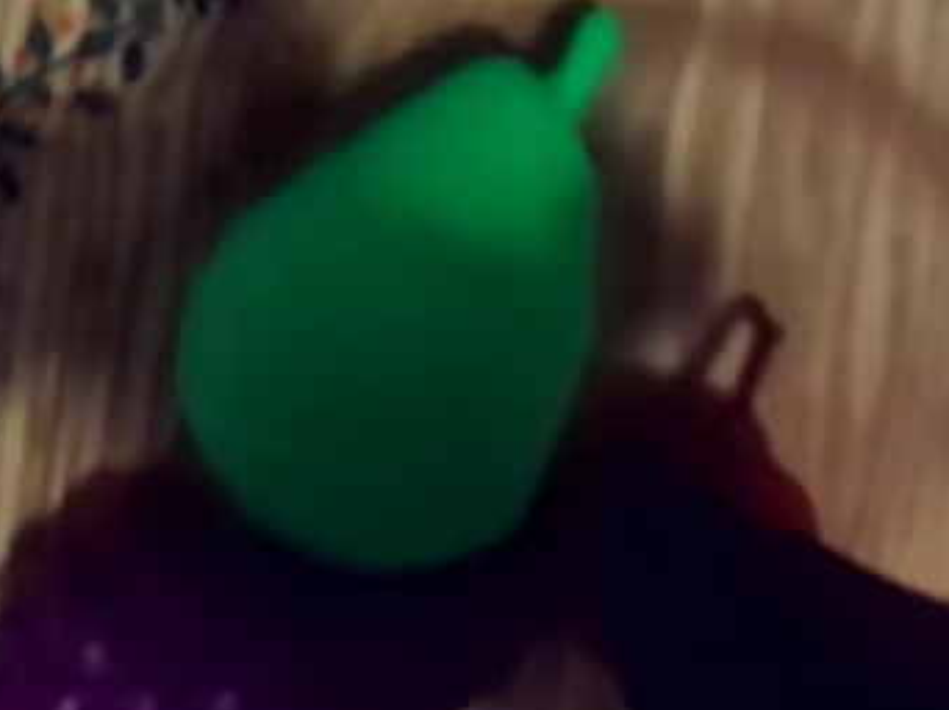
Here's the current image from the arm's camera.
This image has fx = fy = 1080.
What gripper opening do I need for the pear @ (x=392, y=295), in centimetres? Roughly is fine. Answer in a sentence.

The physical width of the pear @ (x=392, y=295) comes out to 6 cm.

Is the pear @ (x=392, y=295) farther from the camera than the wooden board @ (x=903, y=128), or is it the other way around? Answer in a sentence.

Between the pear @ (x=392, y=295) and the wooden board @ (x=903, y=128), the greater distance from the camera belongs to the wooden board.

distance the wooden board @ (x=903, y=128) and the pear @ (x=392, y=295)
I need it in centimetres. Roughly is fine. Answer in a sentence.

As the crow flies, the wooden board @ (x=903, y=128) to the pear @ (x=392, y=295) is 10 cm.

